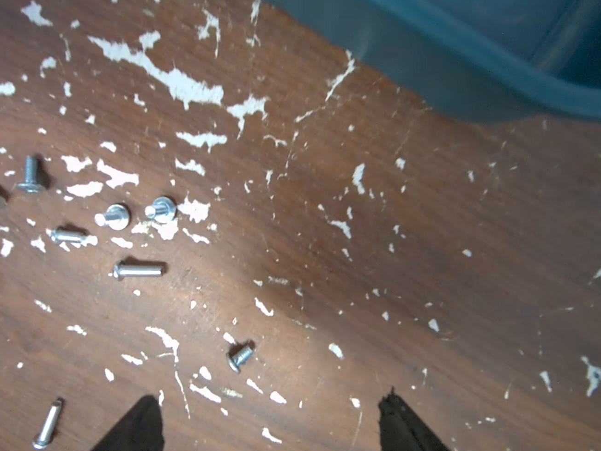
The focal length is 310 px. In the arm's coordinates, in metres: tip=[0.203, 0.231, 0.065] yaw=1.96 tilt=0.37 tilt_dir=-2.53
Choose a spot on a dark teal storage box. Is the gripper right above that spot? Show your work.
Dark teal storage box: pixel (512, 72)
Where the gripper would land: (279, 334)
Gap right in the image ≈ 0.058 m
Gap up in the image ≈ 0.090 m
Image right, in the arm's axes = (cos(yaw), sin(yaw)) = (cos(1.96), sin(1.96)) = (-0.379, 0.925)
Image up, in the arm's axes = (-sin(yaw), cos(yaw)) = (-0.925, -0.379)
Move = gap right × image right + gap up × image up = 0.058 × (-0.379, 0.925) + 0.090 × (-0.925, -0.379) = (-0.105, 0.020) m
Target = tip + move = (0.203, 0.231) + (-0.105, 0.020) = (0.098, 0.251) m
Length of the move = √((-0.105)² + 0.020²) = 0.107 m
Lined up (within 0.02 m)? 0.107 ≥ 0.02, so no
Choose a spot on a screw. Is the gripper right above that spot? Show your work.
Screw: pixel (45, 438)
Where the gripper would land: (279, 334)
Gap right in the image ≈ -0.127 m
Gap up in the image ≈ -0.059 m
Image right, in the arm's axes = (cos(yaw), sin(yaw)) = (cos(1.96), sin(1.96)) = (-0.379, 0.925)
Image up, in the arm's axes = (-sin(yaw), cos(yaw)) = (-0.925, -0.379)
Move = gap right × image right + gap up × image up = -0.127 × (-0.379, 0.925) + (-0.059) × (-0.925, -0.379) = (0.103, -0.095) m
Target = tip + move = (0.203, 0.231) + (0.103, -0.095) = (0.306, 0.136) m
Length of the move = √(0.103² + (-0.095)²) = 0.140 m
Lined up (within 0.02 m)? 0.140 ≥ 0.02, so no
